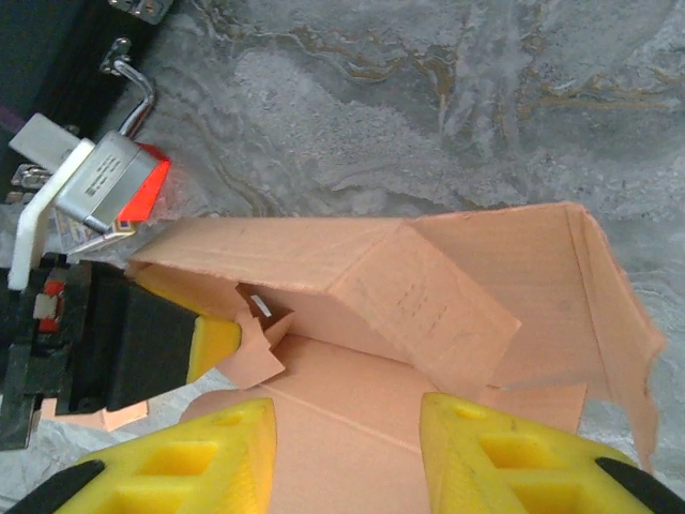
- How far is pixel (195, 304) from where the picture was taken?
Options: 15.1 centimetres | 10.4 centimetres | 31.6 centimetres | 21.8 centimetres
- 21.8 centimetres
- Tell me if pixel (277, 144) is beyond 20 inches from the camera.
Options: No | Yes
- No
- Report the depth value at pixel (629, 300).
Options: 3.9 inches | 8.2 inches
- 3.9 inches
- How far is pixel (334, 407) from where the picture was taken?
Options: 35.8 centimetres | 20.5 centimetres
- 20.5 centimetres
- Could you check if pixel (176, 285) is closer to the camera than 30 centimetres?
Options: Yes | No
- Yes
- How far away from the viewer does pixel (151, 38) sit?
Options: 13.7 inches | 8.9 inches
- 13.7 inches
